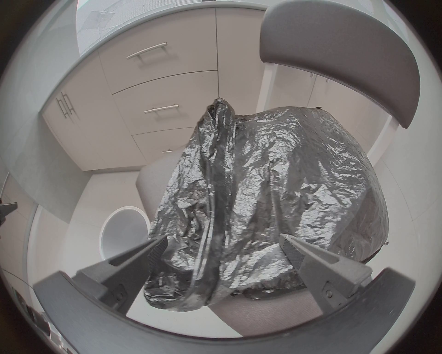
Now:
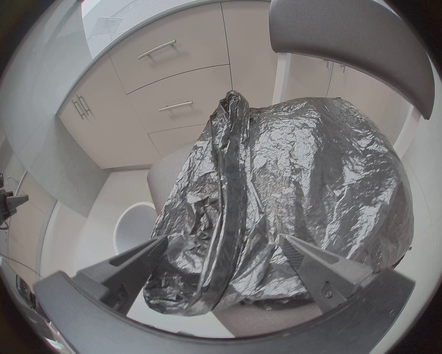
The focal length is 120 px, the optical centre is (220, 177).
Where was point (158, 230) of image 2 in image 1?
[153, 235]
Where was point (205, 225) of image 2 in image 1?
[196, 227]
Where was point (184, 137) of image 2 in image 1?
[169, 140]
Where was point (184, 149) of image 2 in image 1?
[172, 155]
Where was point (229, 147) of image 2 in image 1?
[216, 156]
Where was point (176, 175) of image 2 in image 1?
[166, 181]
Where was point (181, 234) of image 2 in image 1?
[174, 236]
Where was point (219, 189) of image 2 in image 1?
[206, 196]
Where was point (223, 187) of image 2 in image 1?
[210, 194]
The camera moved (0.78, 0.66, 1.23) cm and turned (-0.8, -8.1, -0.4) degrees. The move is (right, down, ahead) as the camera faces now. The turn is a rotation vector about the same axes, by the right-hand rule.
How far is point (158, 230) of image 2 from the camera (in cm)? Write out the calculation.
Same point in image 1: (153, 235)
Lens distortion: too large to triangulate
Depth by eye ≈ 10.4 cm
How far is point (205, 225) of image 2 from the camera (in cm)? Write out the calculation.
Same point in image 1: (196, 227)
Lens distortion: small
Corrected for the turn = (196, 227) rotated by (0.8, 8.1, 0.4) degrees = (213, 224)
Parallax in x = 213 − 205 = 8 px, too small to triangulate
Depth by eye ≈ 10.3 cm
